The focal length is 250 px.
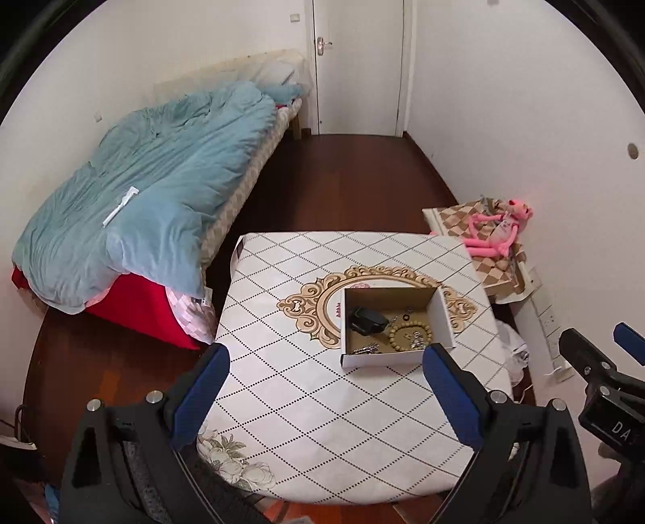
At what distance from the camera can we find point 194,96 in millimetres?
1324

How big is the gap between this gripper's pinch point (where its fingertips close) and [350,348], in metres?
0.30

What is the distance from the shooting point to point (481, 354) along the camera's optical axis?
0.39m

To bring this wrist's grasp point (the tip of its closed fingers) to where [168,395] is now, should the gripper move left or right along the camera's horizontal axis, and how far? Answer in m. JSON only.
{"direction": "left", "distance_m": 0.056}

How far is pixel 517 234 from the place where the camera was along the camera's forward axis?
0.78 metres

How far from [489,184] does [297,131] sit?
1808 mm

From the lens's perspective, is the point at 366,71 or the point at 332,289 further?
the point at 366,71

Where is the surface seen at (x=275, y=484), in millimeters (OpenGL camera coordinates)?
(-75, -320, -269)

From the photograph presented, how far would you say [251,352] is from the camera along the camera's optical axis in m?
0.41

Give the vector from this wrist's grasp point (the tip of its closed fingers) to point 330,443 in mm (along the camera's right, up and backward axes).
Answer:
(9, -225, -185)

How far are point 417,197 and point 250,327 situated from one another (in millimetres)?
1410

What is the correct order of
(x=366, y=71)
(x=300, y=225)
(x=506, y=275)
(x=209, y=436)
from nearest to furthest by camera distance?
1. (x=209, y=436)
2. (x=506, y=275)
3. (x=300, y=225)
4. (x=366, y=71)

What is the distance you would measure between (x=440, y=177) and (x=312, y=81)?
1435mm

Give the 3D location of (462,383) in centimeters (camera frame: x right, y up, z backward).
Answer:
(5.1, -4.1, -7.6)

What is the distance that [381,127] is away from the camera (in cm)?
213.2

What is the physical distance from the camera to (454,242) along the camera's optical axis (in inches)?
22.95

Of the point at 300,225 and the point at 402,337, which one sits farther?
the point at 300,225

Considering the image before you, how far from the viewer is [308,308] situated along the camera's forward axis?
472mm

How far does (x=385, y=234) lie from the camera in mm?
601

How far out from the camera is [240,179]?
30.34 inches

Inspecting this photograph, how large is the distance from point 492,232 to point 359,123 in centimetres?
185.2

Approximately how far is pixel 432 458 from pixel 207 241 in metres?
0.70

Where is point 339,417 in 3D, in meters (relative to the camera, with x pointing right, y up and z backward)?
(0.022, -0.226, -0.343)

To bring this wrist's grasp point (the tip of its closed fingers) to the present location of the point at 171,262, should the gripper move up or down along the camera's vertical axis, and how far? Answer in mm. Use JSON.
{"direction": "up", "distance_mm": 60}

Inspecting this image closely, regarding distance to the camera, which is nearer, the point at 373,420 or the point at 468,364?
the point at 373,420

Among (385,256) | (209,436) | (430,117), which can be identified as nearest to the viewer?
(209,436)

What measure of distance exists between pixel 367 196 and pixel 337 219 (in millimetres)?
311
